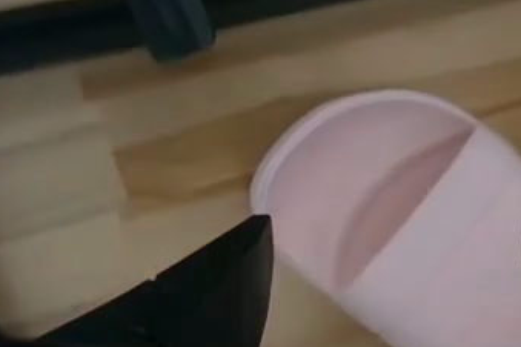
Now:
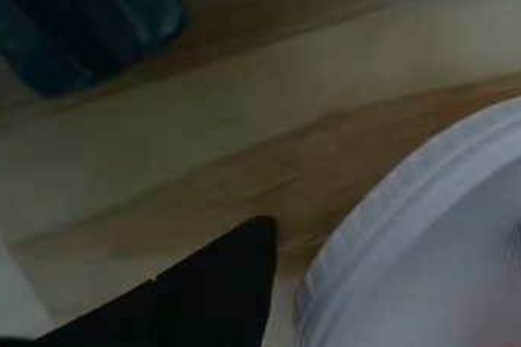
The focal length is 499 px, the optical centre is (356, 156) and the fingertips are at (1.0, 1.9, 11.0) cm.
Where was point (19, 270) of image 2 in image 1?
[115, 166]
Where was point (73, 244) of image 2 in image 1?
[144, 154]
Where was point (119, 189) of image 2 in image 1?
[172, 128]
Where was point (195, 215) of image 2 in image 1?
[207, 146]
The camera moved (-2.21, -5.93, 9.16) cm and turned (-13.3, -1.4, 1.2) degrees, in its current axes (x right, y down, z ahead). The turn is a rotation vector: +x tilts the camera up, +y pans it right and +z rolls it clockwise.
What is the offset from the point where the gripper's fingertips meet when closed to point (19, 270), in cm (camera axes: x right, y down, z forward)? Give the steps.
In image 1: (115, 166)
Lens distortion: small
Corrected for the turn = (115, 166) rotated by (13.3, 1.4, -1.2) degrees = (124, 54)
Shift in y = 54 - 270 = -216 px
Pixels from centre = 54 - 156 = -102 px
Depth = (focal length * move down - pixels from centre * move ahead) / shift = (499 * (-5.93) - (-102) * 9.16) / (-216) = (-2959.07 - (-934.32)) / (-216) = -2024.75 / (-216) = 9.4 cm
Right of the camera = (x - centre x) * depth / focal length = (19 - 356) * 9.4 / 499 = -6.3 cm
Down from the camera = (y - centre y) * depth / focal length = (270 - 156) * 9.4 / 499 = 2.1 cm
Offset = (right, down, depth) - fingertips = (-6.3, 2.1, 9.4) - (1.0, 1.9, 11.0) = (-7.3, 0.2, -1.6) cm
Between the fingers? no
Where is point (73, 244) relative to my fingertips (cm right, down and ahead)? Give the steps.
In image 1: (144, 154)
Lens distortion: small
Corrected for the turn = (144, 154) rotated by (13.3, 1.4, -1.2) degrees = (152, 41)
Shift in y = 41 - 244 = -203 px
Pixels from centre = 41 - 156 = -115 px
Depth = (focal length * move down - pixels from centre * move ahead) / shift = (499 * (-5.93) - (-115) * 9.16) / (-203) = (-2959.07 - (-1053.4)) / (-203) = -1905.67 / (-203) = 9.4 cm
Right of the camera = (x - centre x) * depth / focal length = (73 - 356) * 9.4 / 499 = -5.3 cm
Down from the camera = (y - centre y) * depth / focal length = (244 - 156) * 9.4 / 499 = 1.7 cm
Offset = (right, down, depth) - fingertips = (-5.3, 1.7, 9.4) - (1.0, 1.9, 11.0) = (-6.3, -0.2, -1.6) cm
Between the fingers? no
